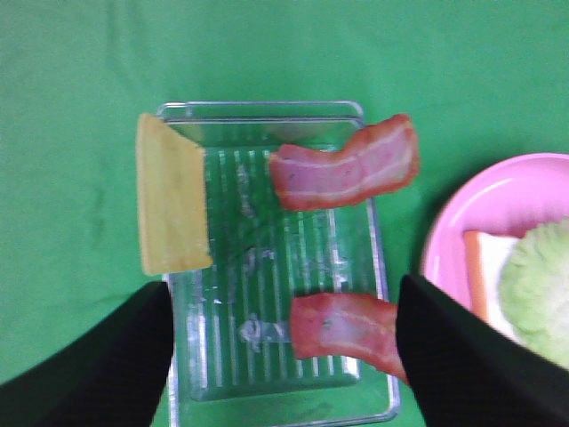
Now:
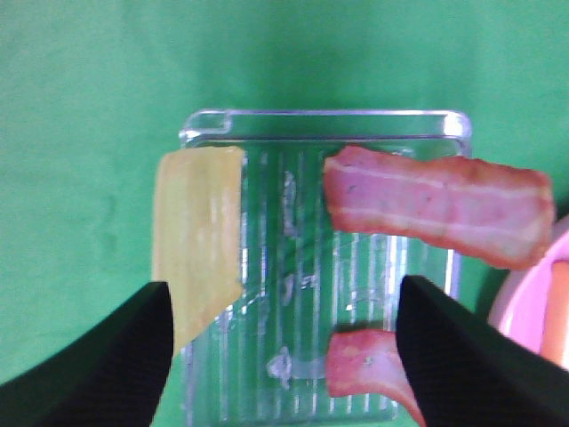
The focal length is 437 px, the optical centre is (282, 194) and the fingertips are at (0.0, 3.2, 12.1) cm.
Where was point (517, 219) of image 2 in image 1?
[398, 151]
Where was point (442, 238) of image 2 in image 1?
[360, 194]
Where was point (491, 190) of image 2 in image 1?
[380, 142]
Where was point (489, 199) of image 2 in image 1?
[380, 148]
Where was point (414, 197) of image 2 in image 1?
[339, 176]
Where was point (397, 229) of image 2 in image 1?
[331, 203]
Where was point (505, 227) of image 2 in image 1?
[393, 161]
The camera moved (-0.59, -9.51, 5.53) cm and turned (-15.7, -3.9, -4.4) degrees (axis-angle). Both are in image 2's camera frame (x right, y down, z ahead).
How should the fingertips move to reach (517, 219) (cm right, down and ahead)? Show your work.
Match in image 1: (398, 151)
Lens distortion: small
Without the rotation = (398, 151) rotated by (15.7, 3.9, 4.4) degrees = (448, 33)
Shift in y = 33 - 219 = -186 px
Pixels from centre = 33 - 194 = -161 px
Depth = (focal length × move down - pixels from centre × move ahead) / shift = (437 × (-9.51) - (-161) × 5.53) / (-186) = (-4155.87 - (-890.33)) / (-186) = -3265.54 / (-186) = 17.6 cm
Right of the camera ≈ 9.3 cm
Down from the camera ≈ 1.0 cm
From the fingertips = (right, down, depth) - fingertips = (9.3, 1.0, 17.6) - (0.0, 3.2, 12.1) = (9.3, -2.2, 5.5) cm
Would closing now pinch that exact spot? no
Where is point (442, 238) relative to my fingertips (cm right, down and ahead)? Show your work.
Match in image 1: (360, 194)
Lens distortion: small
Without the rotation = (360, 194) rotated by (15.7, 3.9, 4.4) degrees = (399, 78)
Shift in y = 78 - 238 = -160 px
Pixels from centre = 78 - 194 = -116 px
Depth = (focal length × move down - pixels from centre × move ahead) / shift = (437 × (-9.51) - (-116) × 5.53) / (-160) = (-4155.87 - (-641.48)) / (-160) = -3514.39 / (-160) = 22.0 cm
Right of the camera = (x - centre x) × depth / focal length = (442 - 282) × 22.0 / 437 = 8.1 cm
Down from the camera = (y - centre y) × depth / focal length = (238 - 194) × 22.0 / 437 = 2.2 cm
From the fingertips = (right, down, depth) - fingertips = (8.1, 2.2, 22.0) - (0.0, 3.2, 12.1) = (8.1, -1.0, 9.9) cm
Would closing now pinch that exact spot? no
